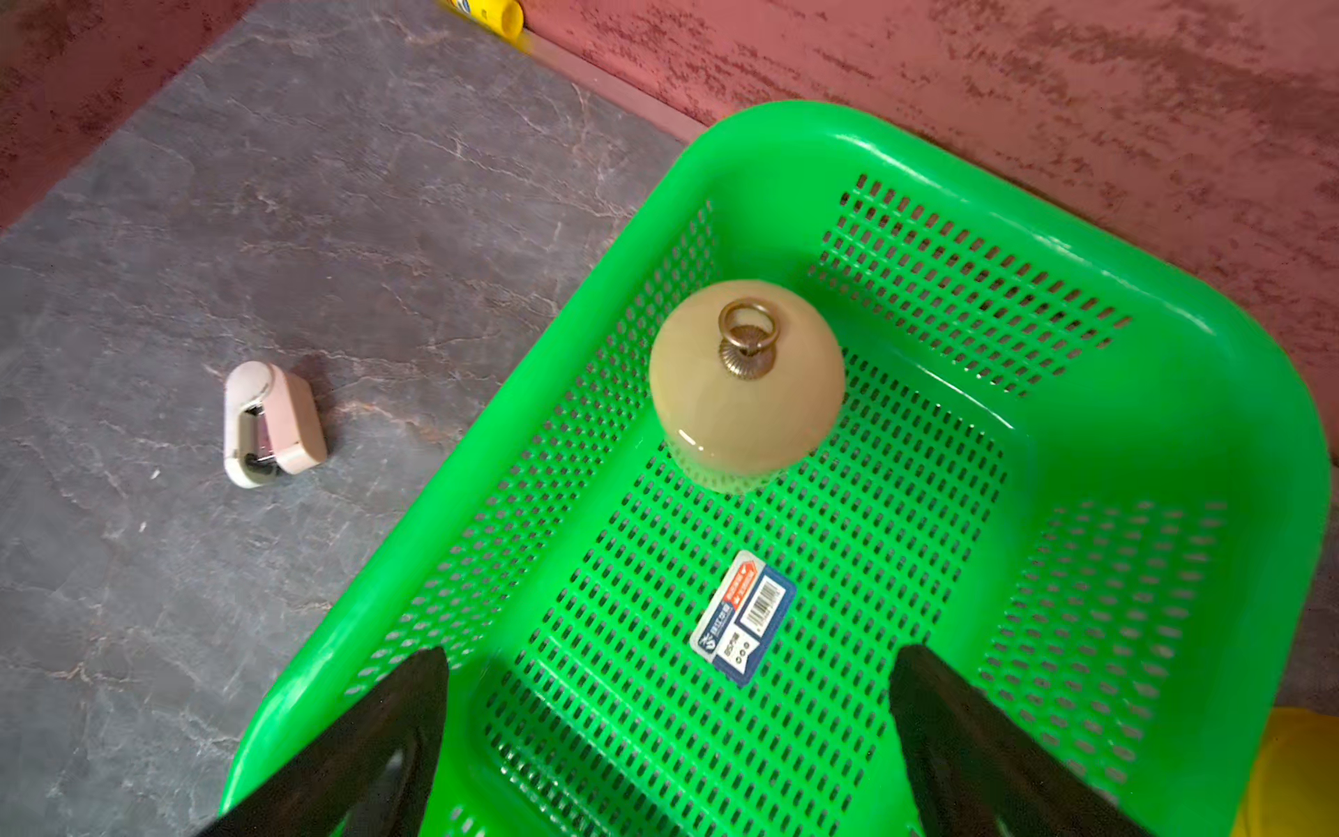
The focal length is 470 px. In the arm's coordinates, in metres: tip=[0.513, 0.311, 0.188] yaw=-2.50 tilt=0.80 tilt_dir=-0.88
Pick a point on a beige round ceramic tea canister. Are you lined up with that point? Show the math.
Beige round ceramic tea canister: pixel (746, 353)
Spot straight below the gripper: (677, 623)
Error right in the image: about 0.029 m
Error up in the image: about 0.098 m
Image right, in the arm's axes = (cos(yaw), sin(yaw)) = (cos(-2.50), sin(-2.50)) = (-0.801, -0.598)
Image up, in the arm's axes = (-sin(yaw), cos(yaw)) = (0.598, -0.801)
Move = error right * image right + error up * image up = 0.029 * (-0.801, -0.598) + 0.098 * (0.598, -0.801) = (0.035, -0.096) m
Goal = tip + move = (0.513, 0.311) + (0.035, -0.096) = (0.548, 0.215) m
Length of the move = sqrt(0.035^2 + (-0.096)^2) = 0.102 m
Lined up (within 0.02 m)? 0.102 >= 0.02, so no
